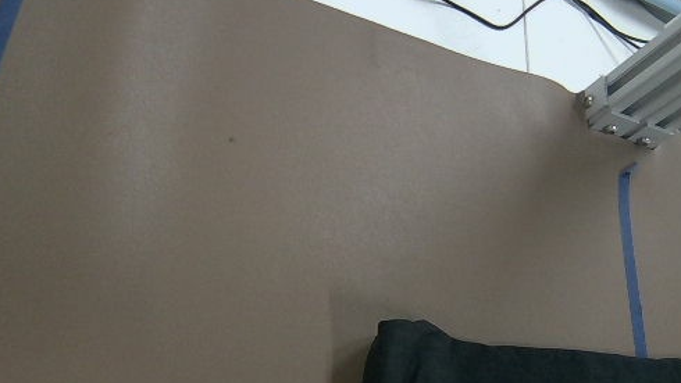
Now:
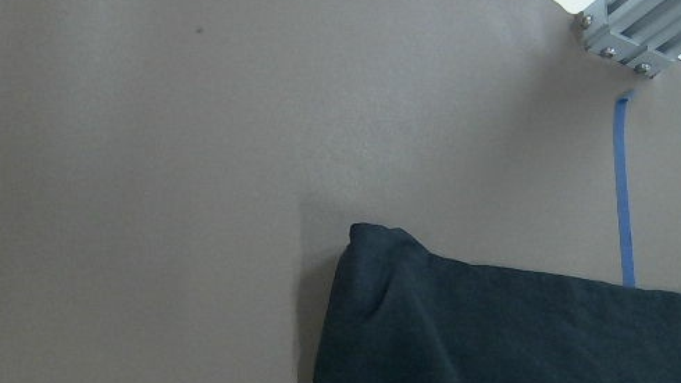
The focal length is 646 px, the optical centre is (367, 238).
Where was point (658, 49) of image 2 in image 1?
[657, 124]
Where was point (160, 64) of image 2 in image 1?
[197, 175]
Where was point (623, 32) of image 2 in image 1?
[623, 111]
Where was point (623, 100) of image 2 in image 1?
[626, 173]
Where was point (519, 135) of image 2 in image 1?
[530, 215]
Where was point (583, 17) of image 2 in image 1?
[584, 96]
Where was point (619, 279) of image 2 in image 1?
[631, 347]
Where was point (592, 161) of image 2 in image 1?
[600, 235]
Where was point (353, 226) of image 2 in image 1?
[381, 323]
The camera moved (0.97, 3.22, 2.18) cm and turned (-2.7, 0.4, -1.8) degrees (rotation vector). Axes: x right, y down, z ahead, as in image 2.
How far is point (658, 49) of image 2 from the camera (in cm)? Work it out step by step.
Match in image 1: (657, 124)
Lens distortion: small
With the camera's turn undone = (657, 124) rotated by (2.7, -0.4, 1.8) degrees = (658, 102)
Disparity in y = 102 − 49 = 53 px
Pixels from centre = 102 − 238 = -136 px
Depth = (focal length × move down − pixels from centre × move ahead) ÷ disparity = (646 × 3.22 − (-136) × 2.18) ÷ 53 = (2080.12 − (-296.48)) ÷ 53 = 2376.6 ÷ 53 = 44.8 cm
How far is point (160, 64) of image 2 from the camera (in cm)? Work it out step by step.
Match in image 1: (197, 175)
Lens distortion: small
With the camera's turn undone = (197, 175) rotated by (2.7, -0.4, 1.8) degrees = (194, 139)
Disparity in y = 139 − 64 = 75 px
Pixels from centre = 139 − 238 = -99 px
Depth = (focal length × move down − pixels from centre × move ahead) ÷ disparity = (646 × 3.22 − (-99) × 2.18) ÷ 75 = (2080.12 − (-215.82)) ÷ 75 = 2295.94 ÷ 75 = 30.6 cm
